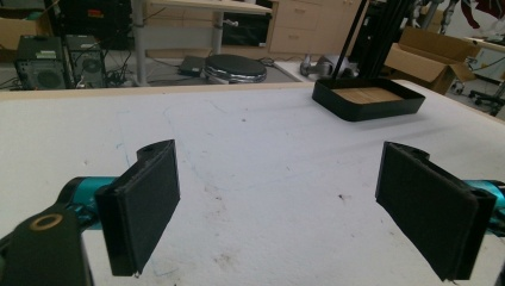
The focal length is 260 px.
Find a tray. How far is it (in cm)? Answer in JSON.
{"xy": [392, 101], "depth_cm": 41.6}
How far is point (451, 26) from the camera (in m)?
2.943
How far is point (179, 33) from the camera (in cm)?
186.2
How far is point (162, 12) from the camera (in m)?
2.025
